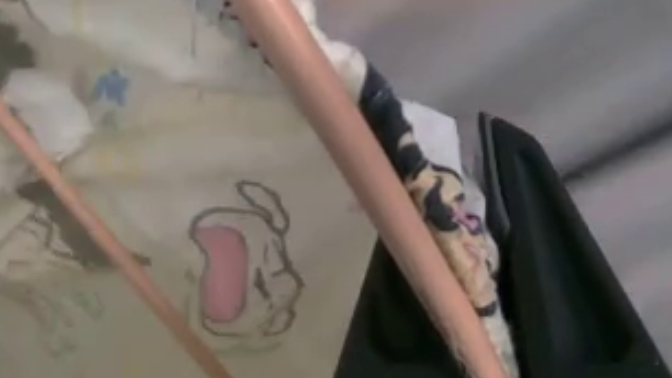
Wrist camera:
How much distance separates the camera from pixel (637,51)?
Looks like 104.6 cm.
Calculate the distance from pixel (642,256) to pixel (556,23).
I get 46.0 cm.
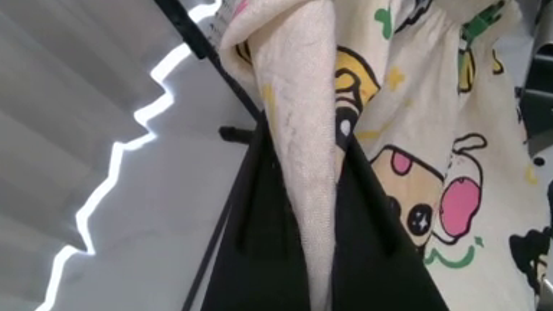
How much distance separates the camera from pixel (113,236)?
Looks like 142.3 cm.
Calculate the distance from pixel (45,259) to pixel (113,236).
I get 20.9 cm.
